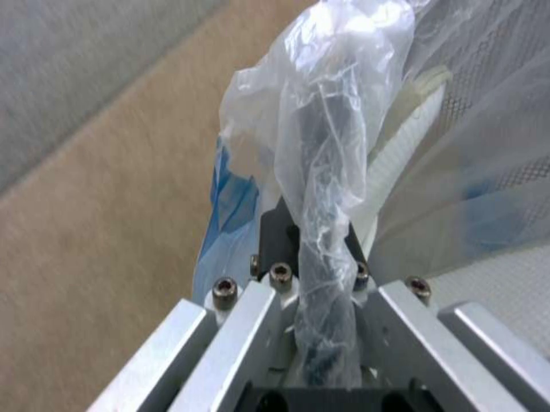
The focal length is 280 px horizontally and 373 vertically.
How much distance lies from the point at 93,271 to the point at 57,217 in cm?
9.5

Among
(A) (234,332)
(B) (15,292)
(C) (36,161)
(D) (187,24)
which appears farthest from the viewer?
(D) (187,24)

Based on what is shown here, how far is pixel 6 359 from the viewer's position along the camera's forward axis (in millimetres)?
339

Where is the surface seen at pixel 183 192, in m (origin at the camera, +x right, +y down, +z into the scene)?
(-0.159, -0.020, 0.483)

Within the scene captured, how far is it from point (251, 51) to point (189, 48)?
0.481ft

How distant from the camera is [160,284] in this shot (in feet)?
1.351

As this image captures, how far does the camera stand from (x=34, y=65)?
0.545 meters

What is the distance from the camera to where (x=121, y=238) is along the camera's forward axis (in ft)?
1.407

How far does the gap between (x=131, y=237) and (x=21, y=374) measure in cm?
17.6

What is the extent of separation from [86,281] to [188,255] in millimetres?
144

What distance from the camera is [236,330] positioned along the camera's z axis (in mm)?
76

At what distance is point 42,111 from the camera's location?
505 mm

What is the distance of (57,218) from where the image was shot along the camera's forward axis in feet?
1.386

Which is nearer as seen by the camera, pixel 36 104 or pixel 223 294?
pixel 223 294

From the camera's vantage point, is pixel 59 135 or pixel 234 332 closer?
pixel 234 332

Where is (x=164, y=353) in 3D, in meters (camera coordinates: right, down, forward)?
(-0.029, 0.029, 0.072)

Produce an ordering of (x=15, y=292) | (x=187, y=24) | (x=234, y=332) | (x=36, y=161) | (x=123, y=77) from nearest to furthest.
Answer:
(x=234, y=332) < (x=15, y=292) < (x=36, y=161) < (x=123, y=77) < (x=187, y=24)

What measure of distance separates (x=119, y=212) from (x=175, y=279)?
0.425 ft

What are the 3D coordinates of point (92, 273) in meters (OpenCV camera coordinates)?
(-0.265, 0.072, 0.400)

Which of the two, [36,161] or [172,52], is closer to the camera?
[36,161]

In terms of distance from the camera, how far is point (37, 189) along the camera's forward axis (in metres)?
0.436

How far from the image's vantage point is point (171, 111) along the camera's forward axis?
0.554m

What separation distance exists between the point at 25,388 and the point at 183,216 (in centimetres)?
25.2
